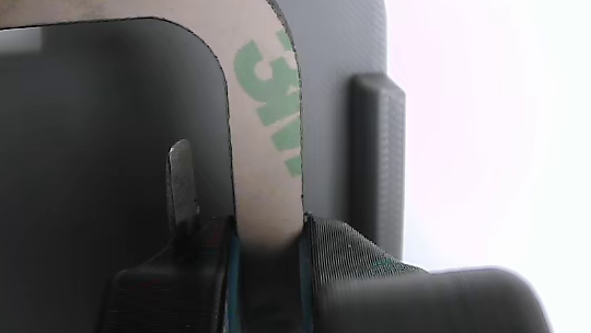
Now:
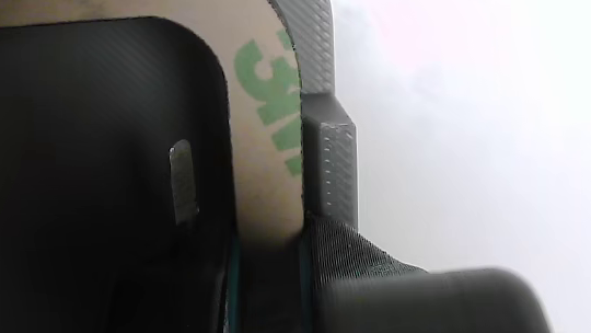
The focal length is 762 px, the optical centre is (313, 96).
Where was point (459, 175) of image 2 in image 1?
[477, 156]
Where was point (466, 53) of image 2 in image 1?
[485, 55]
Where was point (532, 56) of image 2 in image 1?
[539, 59]
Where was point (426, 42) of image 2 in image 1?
[453, 45]
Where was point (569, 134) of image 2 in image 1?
[569, 125]
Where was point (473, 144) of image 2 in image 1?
[489, 130]
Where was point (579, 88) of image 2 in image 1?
[577, 87]
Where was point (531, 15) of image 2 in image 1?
[538, 26]
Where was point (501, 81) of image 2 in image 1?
[513, 79]
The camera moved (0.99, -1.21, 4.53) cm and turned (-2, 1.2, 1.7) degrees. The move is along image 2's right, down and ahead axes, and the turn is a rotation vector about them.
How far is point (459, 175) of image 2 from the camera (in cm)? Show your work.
Match in image 1: (477, 156)
Lens distortion: small
With the camera's turn undone = (477, 156) rotated by (2, -1.2, -1.7) degrees = (461, 124)
Disparity in y = 124 - 175 = -51 px
Pixels from centre = 124 - 96 = 28 px
Depth = (focal length × move down - pixels from centre × move ahead) / disparity = (762 × (-1.21) - 28 × 4.53) / (-51) = (-922.02 - 126.84) / (-51) = -1048.86 / (-51) = 20.6 cm
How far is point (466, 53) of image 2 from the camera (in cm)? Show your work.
Match in image 1: (485, 55)
Lens distortion: small
With the camera's turn undone = (485, 55) rotated by (2, -1.2, -1.7) degrees = (467, 24)
Disparity in y = 24 - 53 = -29 px
Pixels from centre = 24 - 96 = -72 px
Depth = (focal length × move down - pixels from centre × move ahead) / disparity = (762 × (-1.21) - (-72) × 4.53) / (-29) = (-922.02 - (-326.16)) / (-29) = -595.86 / (-29) = 20.5 cm
